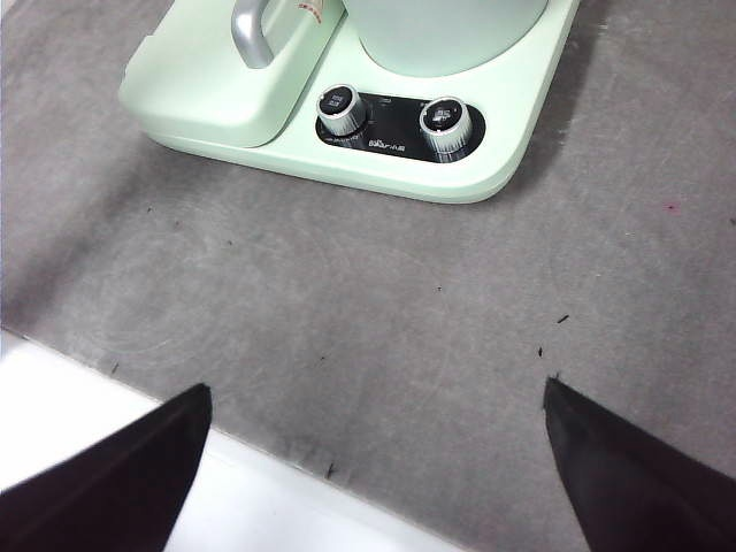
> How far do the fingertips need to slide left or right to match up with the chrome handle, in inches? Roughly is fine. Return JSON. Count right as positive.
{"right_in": -4}
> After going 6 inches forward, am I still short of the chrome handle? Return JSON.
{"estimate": true}
